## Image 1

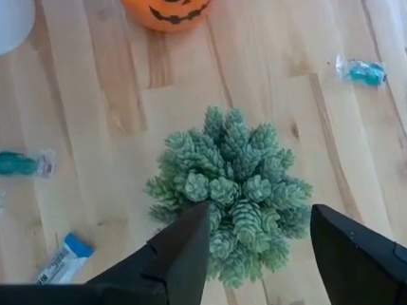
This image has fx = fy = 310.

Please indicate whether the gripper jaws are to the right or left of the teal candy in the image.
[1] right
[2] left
[1] right
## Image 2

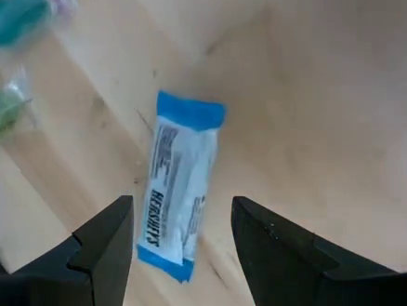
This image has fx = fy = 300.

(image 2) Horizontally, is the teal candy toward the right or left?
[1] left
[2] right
[1] left
